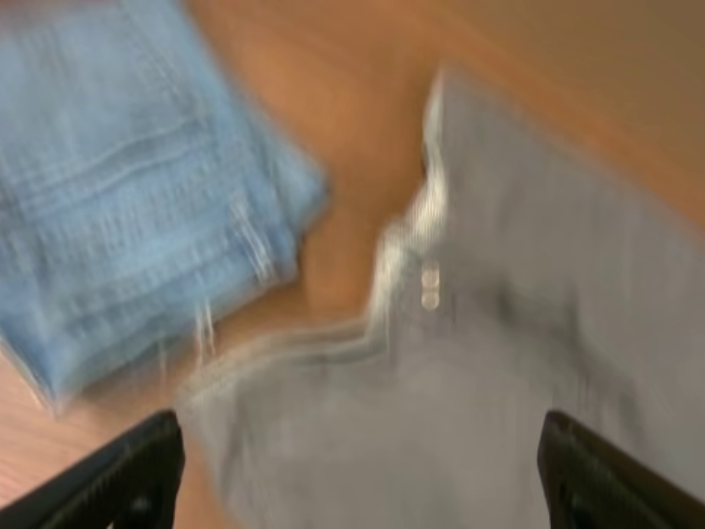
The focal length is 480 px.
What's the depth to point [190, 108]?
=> That's 0.36m.
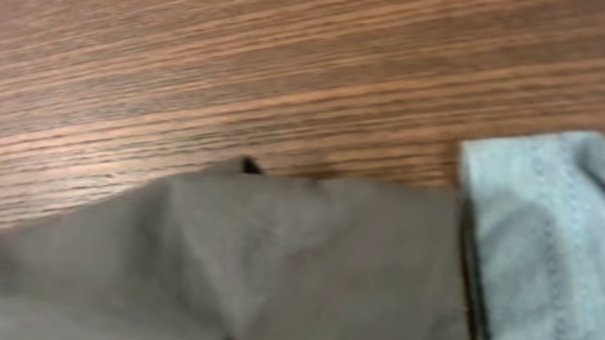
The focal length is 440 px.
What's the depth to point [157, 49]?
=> That's 0.13m.
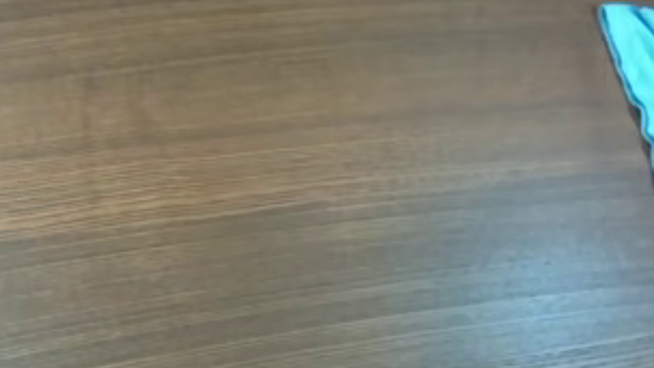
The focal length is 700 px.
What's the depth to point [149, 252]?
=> That's 0.41m.
